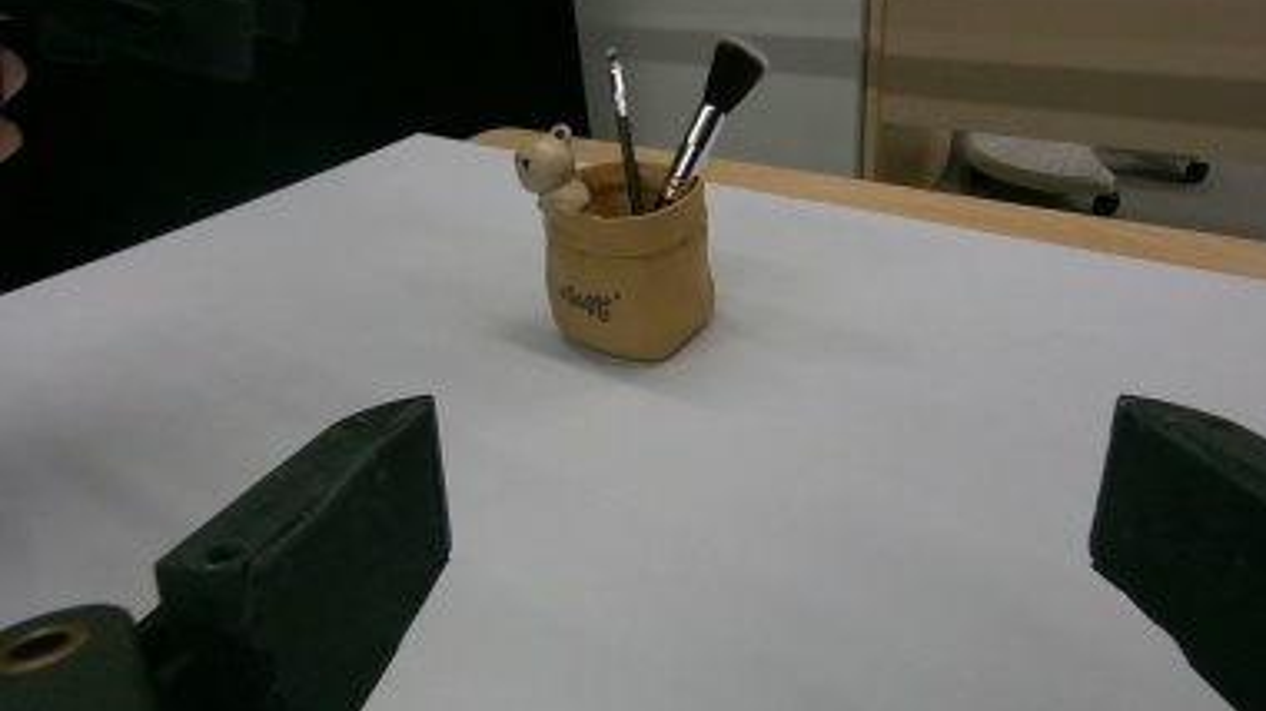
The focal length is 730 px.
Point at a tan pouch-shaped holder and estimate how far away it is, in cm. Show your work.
Pixel: (629, 260)
Opposite edges: (545, 266), (704, 259)
Span in the image = √((704 − 545)² + (266 − 259)²) = 159 px
True span ≈ 7.6 cm
Depth = focal length × true span / span in the image = 730 × 7.6 / 159 = 34.9 cm
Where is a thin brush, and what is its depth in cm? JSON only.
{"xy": [633, 187], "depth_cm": 34.7}
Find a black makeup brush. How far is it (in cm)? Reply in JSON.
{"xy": [742, 64], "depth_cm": 32.3}
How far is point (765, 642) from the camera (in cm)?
22.4
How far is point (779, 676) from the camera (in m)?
0.215
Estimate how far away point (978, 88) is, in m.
1.392
